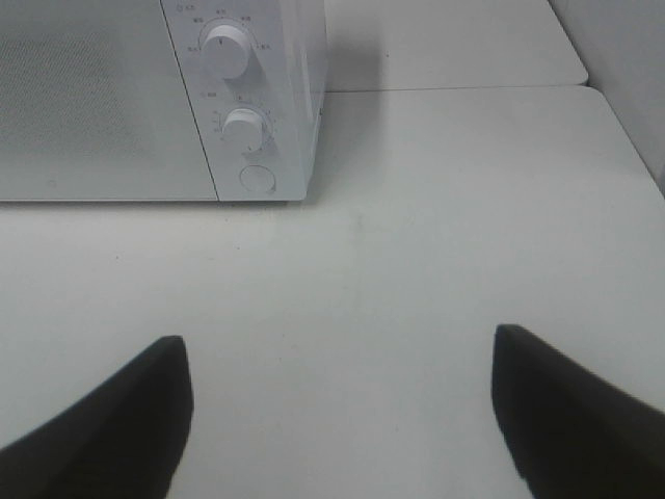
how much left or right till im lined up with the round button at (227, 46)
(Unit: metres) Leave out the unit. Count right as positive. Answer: -0.074
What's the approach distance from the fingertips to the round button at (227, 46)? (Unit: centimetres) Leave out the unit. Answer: 32.3
